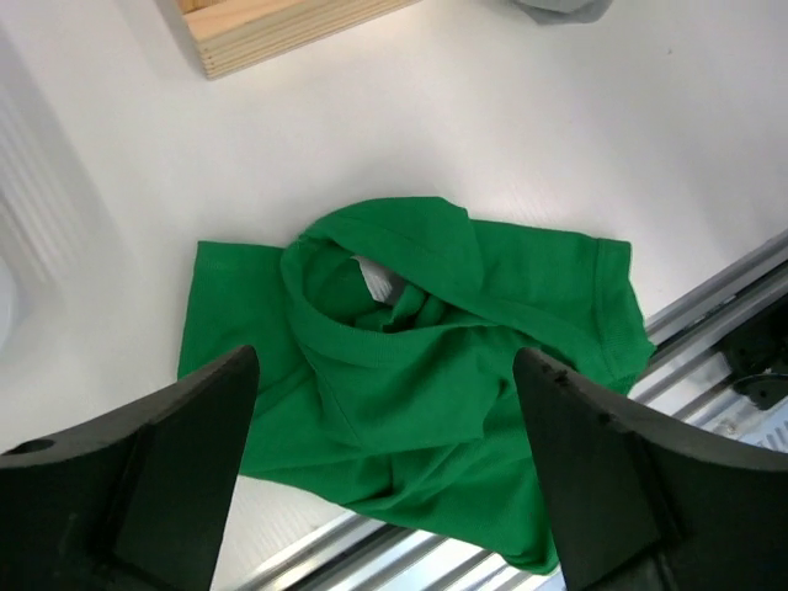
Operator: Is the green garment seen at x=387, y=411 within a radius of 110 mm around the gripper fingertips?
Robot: No.
